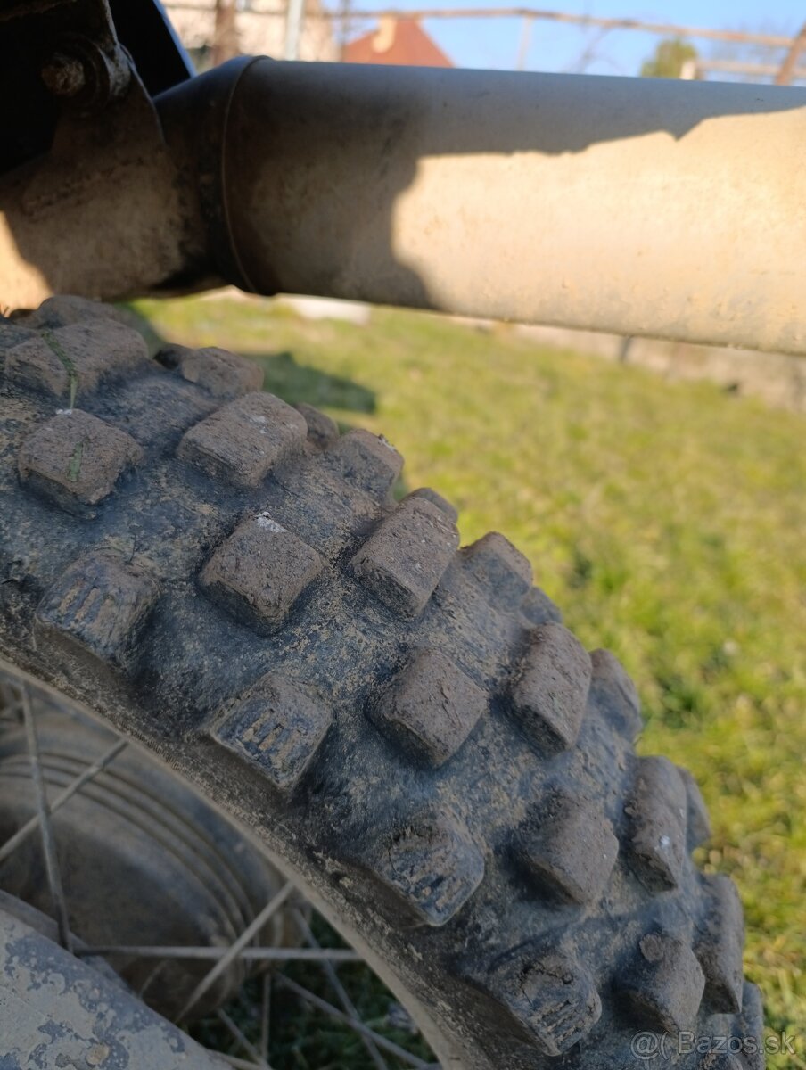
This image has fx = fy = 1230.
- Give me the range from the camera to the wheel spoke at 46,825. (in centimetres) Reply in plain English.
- The camera depth at the wheel spoke at 46,825 is 35.1 cm.
